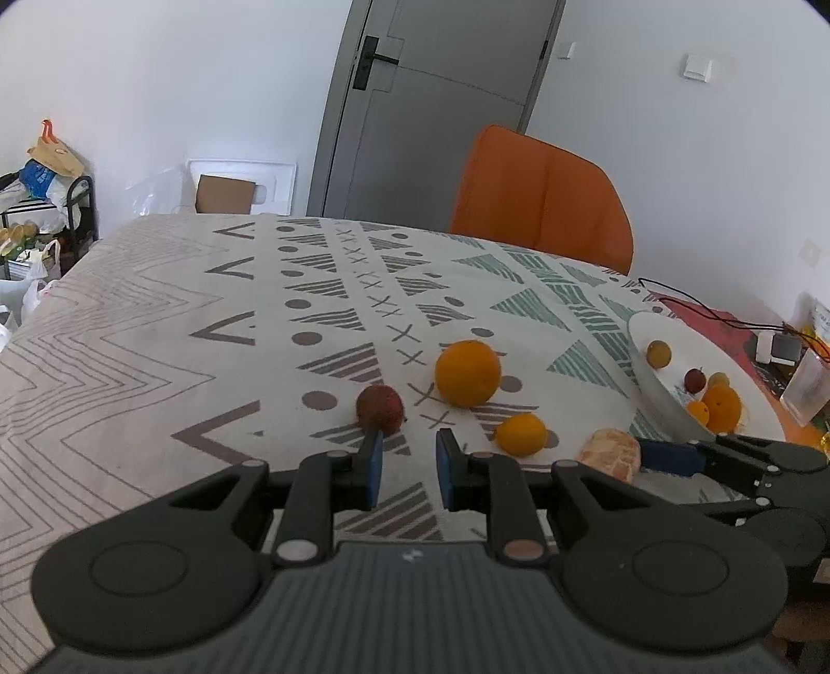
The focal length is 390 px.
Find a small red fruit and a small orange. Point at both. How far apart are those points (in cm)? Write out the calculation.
Small red fruit: pixel (380, 407), depth ≈ 18.2 cm
Small orange: pixel (521, 434), depth ≈ 19.4 cm
Gap across the image ≈ 7.4 cm
Depth gap = 19.4 - 18.2 = 1.2 cm
Straight-line distance = √(gap across the image² + depth gap²) = √(7.4² + 1.2²) = 7.5 cm
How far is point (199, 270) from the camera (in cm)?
27.1
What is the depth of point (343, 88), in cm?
124.2
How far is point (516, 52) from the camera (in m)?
1.28
